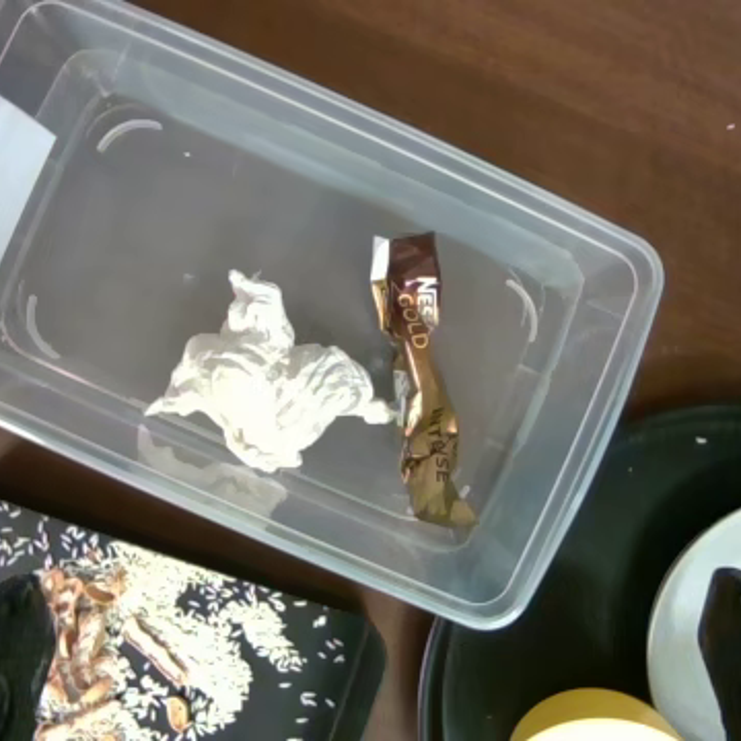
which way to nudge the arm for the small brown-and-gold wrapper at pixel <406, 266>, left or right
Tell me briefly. Looks like right.
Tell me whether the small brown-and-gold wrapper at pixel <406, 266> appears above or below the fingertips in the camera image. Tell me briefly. The small brown-and-gold wrapper at pixel <406, 266> appears above the fingertips in the camera image.
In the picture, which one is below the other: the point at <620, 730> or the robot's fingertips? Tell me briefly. In the picture, the point at <620, 730> is below the robot's fingertips.
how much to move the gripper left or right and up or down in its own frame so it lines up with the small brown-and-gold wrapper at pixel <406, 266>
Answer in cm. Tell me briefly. You'd move 1.2 centimetres to the right and 3.1 centimetres down.
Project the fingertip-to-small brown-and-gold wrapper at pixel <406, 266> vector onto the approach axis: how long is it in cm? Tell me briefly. That'd be 26.4 centimetres.
